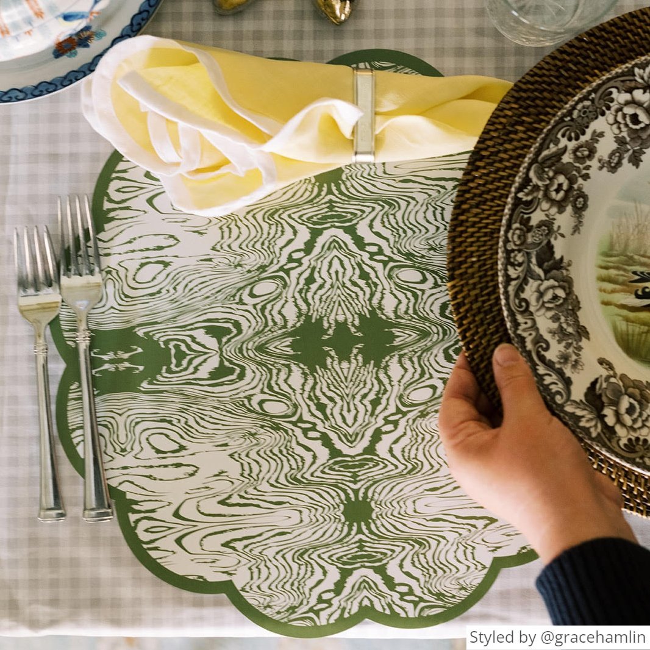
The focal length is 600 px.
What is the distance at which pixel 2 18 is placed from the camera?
1.50 feet

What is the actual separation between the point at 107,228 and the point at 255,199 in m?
0.16

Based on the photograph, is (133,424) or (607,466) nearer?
(607,466)

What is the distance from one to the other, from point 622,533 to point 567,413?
0.10 m

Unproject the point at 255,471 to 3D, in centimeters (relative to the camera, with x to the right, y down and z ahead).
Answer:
(-7, 14, 57)

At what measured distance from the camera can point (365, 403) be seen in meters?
0.57

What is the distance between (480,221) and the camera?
0.45 m

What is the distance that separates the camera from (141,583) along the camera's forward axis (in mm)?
572

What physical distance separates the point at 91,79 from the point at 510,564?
22.6 inches

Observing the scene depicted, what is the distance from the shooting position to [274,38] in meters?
0.57

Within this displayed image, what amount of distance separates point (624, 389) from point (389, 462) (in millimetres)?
214

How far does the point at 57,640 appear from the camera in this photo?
857mm

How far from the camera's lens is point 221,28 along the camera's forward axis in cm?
56

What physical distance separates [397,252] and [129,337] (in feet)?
0.88

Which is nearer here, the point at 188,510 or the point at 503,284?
the point at 503,284

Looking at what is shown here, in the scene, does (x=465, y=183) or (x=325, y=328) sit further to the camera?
(x=325, y=328)

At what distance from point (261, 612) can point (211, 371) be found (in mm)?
235

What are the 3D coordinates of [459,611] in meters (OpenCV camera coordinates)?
(0.13, 0.27, 0.57)

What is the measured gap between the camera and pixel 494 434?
18.3 inches

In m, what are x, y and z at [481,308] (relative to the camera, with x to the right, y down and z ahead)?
(0.12, -0.01, 0.45)

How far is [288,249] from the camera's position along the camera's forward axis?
569 millimetres
